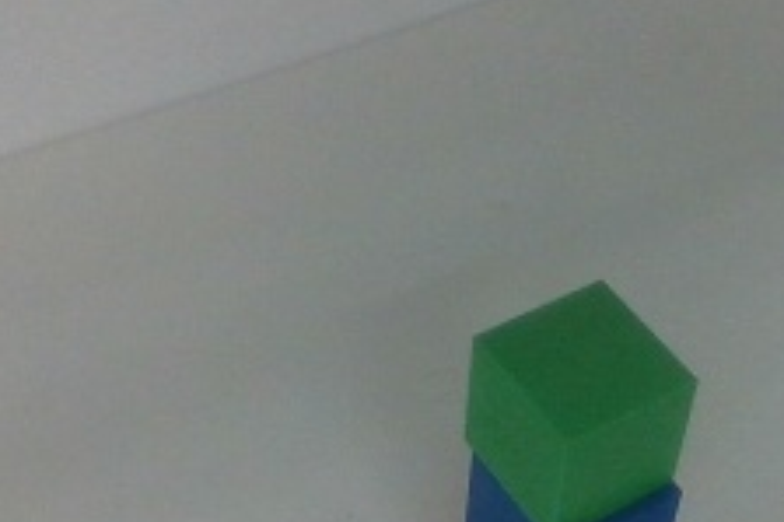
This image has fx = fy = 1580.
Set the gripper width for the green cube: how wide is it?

approximately 3 inches

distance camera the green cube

approximately 18 inches

